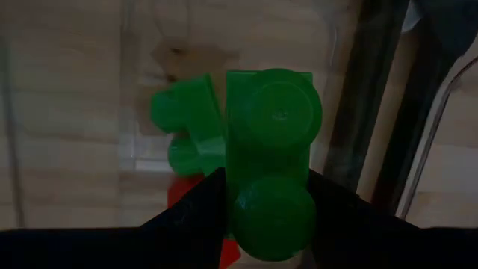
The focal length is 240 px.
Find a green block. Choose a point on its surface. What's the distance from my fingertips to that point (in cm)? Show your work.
Where the fingertips would meet: at (264, 177), depth ≈ 10.9 cm
Green block: at (274, 108), depth ≈ 7.0 cm
Ahead = object depth − fingertip depth = 7.0 − 10.9 = -3.9 cm
Right of the fingertips ≈ -0.1 cm
Down from the fingertips ≈ -2.6 cm
Distance = √(ahead² + right² + down²) = √((-3.9)² + (-0.1)² + (-2.6)²) = 4.7 cm
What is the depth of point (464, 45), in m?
0.166
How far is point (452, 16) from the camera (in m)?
0.157
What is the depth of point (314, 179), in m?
0.090
